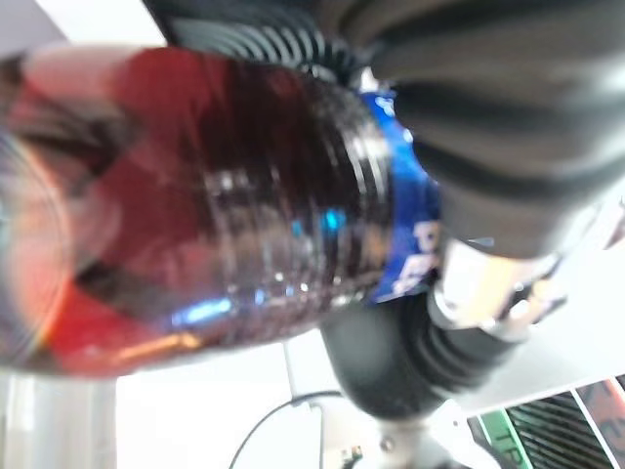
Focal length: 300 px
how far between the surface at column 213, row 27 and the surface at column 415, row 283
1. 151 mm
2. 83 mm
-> 2
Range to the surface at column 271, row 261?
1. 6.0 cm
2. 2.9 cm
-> 1
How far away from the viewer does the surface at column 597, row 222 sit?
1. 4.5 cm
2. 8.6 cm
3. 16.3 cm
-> 2
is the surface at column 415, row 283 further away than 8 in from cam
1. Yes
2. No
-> 2
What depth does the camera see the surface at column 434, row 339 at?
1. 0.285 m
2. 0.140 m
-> 2
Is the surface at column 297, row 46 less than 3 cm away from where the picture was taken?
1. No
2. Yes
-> 1
